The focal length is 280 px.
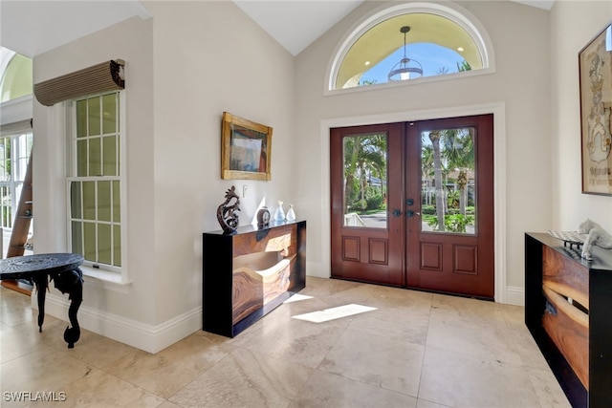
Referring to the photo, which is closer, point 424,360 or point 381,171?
point 424,360

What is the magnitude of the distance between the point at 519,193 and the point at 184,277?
3.67 m

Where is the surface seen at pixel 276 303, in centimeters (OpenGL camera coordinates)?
(-33, -112, -314)

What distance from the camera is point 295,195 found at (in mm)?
4367

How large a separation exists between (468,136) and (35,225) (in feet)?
16.4

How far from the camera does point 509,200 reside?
321 centimetres

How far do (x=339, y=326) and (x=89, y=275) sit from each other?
2.38 m

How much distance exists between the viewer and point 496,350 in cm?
225

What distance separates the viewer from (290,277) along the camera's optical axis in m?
3.48

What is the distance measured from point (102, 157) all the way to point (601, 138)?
4.12m

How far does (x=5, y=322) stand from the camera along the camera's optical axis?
9.02 ft

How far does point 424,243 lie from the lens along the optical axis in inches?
143

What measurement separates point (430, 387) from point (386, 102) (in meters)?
3.21

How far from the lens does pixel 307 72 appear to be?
14.1 feet

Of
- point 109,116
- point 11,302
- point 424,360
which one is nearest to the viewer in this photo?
point 424,360

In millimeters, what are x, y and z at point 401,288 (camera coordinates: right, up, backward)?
(1277, -1129, -3750)

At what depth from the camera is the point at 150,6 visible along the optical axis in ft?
7.21

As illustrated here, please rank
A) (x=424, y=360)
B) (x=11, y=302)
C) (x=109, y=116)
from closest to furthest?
(x=424, y=360)
(x=109, y=116)
(x=11, y=302)

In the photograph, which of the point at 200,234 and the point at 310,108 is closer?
the point at 200,234

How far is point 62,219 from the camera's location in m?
2.86

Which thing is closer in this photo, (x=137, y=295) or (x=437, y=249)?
(x=137, y=295)

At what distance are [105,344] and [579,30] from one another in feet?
15.9

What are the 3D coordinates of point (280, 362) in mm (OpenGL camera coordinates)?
(-190, -1190, -2096)
